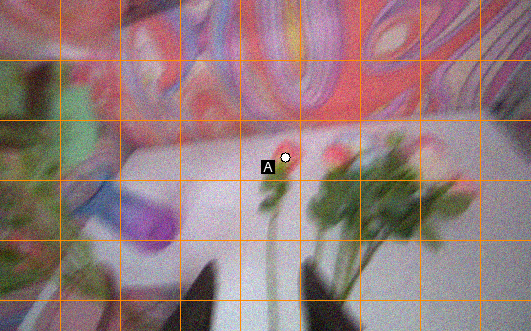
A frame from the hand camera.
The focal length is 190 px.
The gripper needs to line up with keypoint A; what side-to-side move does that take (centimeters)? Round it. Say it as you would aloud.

eight centimetres to the right

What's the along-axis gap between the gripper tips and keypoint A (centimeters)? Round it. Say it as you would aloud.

thirty-seven centimetres

